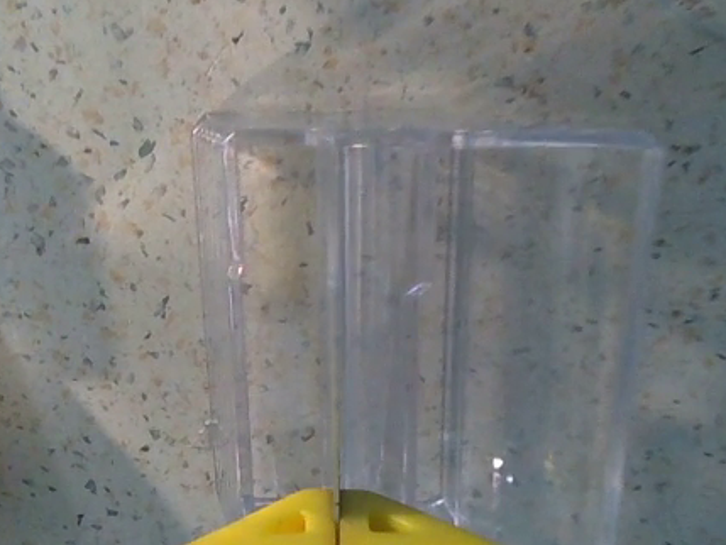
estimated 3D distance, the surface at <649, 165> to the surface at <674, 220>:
1.5 centimeters.
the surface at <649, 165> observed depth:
15.8 centimeters.
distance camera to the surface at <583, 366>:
17.1 centimeters.
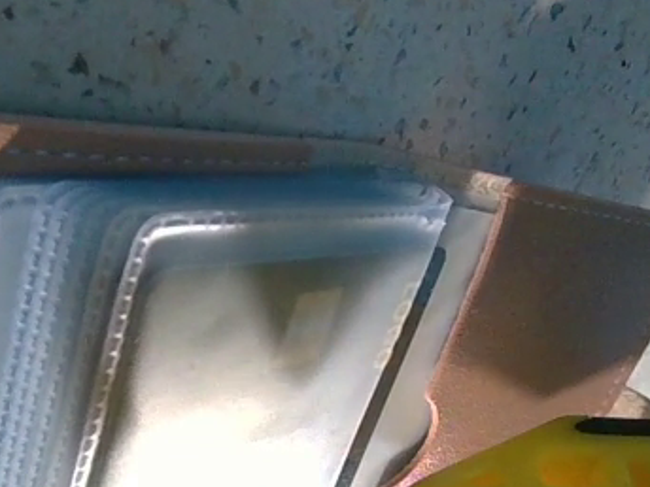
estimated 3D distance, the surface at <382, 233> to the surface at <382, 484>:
6.7 centimeters.
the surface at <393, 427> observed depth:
13.3 centimeters.
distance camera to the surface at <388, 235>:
9.8 centimeters.
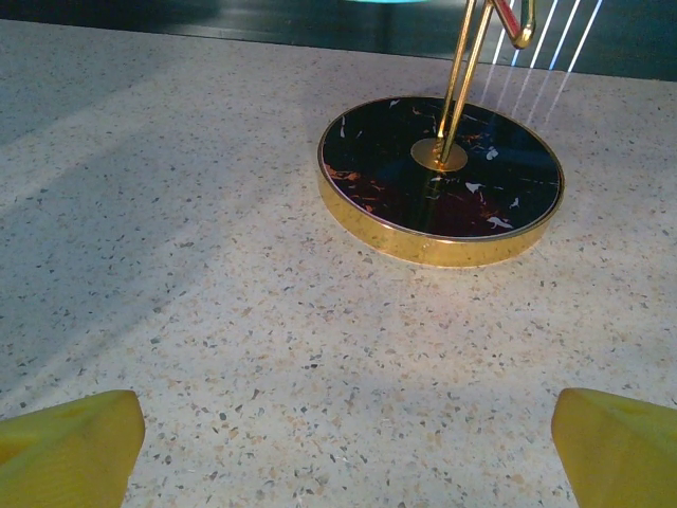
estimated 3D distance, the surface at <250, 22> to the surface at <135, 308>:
34.8 centimeters.
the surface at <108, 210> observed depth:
24.6 centimeters.
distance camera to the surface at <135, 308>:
20.0 centimeters.
